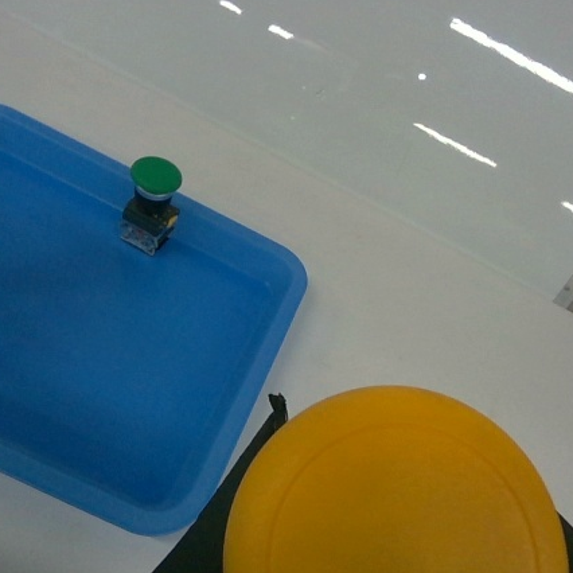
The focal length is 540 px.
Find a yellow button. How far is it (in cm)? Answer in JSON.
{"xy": [396, 511], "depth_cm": 6.3}
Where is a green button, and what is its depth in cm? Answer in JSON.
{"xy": [156, 191], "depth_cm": 39.4}
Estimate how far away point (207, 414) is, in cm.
38.1
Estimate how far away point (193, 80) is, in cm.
59.1
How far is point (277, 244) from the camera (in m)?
0.47
